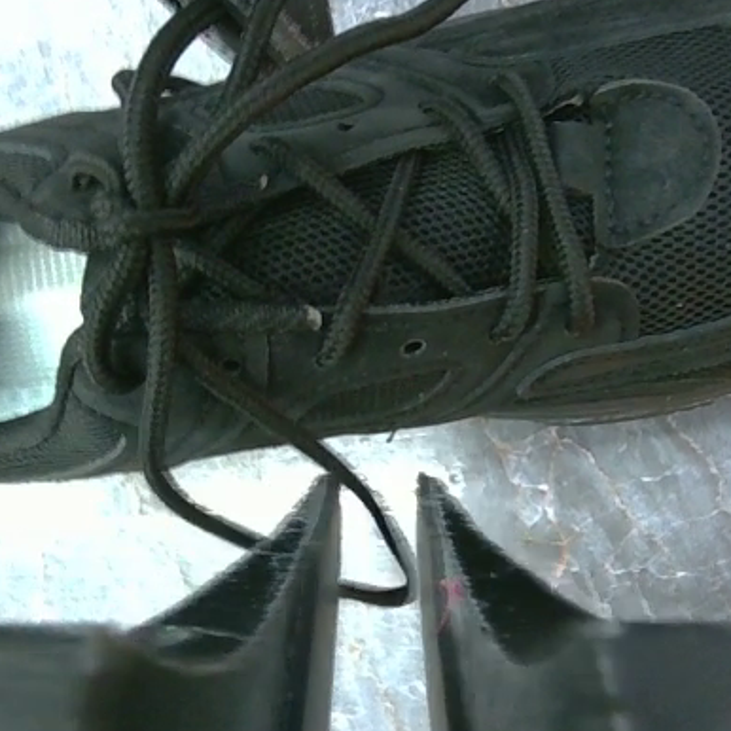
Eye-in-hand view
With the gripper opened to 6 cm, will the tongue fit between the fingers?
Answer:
Yes.
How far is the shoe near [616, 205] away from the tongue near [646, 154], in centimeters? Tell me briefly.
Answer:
I'd say 1.0 cm.
